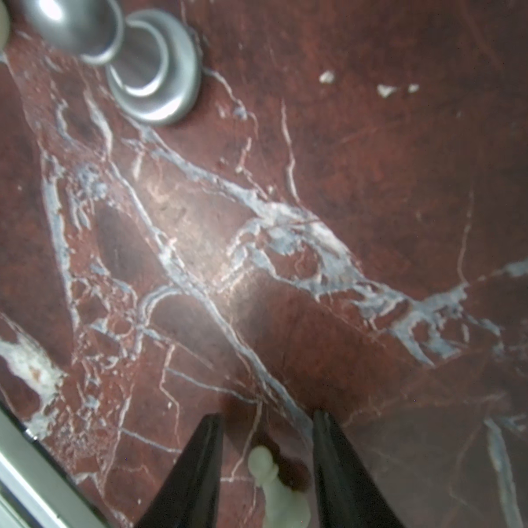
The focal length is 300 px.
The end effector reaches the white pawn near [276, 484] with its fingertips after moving 0.4 cm right, 2.4 cm down and 0.2 cm back.
